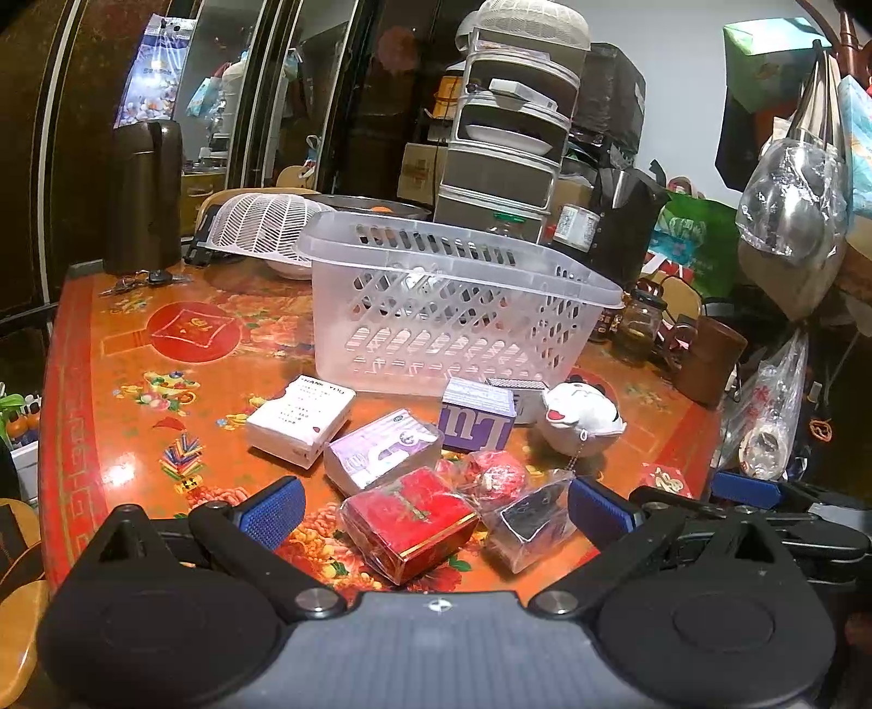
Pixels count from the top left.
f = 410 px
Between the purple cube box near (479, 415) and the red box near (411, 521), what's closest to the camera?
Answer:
the red box
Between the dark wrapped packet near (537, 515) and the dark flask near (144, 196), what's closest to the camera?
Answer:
the dark wrapped packet
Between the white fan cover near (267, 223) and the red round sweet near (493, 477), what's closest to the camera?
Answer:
the red round sweet
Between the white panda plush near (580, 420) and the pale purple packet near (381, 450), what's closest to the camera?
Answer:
the pale purple packet
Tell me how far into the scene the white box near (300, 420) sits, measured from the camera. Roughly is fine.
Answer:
approximately 25 centimetres
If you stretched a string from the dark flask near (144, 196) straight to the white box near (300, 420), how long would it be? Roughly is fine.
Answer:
approximately 53 centimetres
